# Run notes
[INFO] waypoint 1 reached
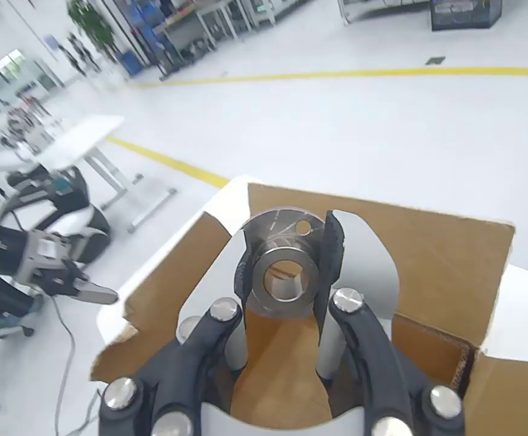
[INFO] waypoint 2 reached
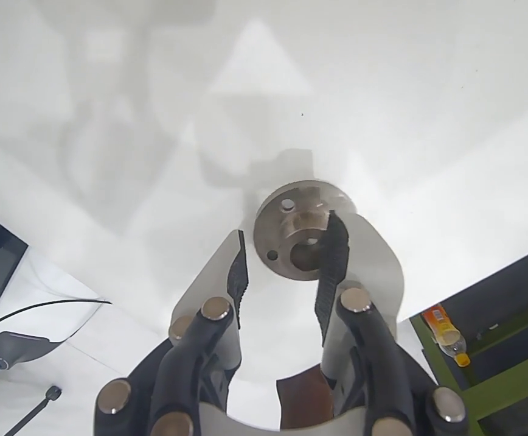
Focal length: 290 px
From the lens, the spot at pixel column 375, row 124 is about 0.13 m away.
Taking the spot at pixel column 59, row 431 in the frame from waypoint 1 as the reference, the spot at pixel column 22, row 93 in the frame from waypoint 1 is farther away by 4.19 m.
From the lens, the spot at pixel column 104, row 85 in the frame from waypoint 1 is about 5.62 m away.
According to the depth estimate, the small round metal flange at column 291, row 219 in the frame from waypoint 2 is 0.13 m from the camera.
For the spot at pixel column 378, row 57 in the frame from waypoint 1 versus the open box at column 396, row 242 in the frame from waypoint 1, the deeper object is the spot at pixel column 378, row 57 in the frame from waypoint 1.
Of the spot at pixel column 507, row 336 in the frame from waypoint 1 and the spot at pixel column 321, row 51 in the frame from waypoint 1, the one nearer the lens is the spot at pixel column 507, row 336 in the frame from waypoint 1.
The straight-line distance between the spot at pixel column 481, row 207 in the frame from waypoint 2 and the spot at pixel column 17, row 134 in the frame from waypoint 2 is 0.23 m.
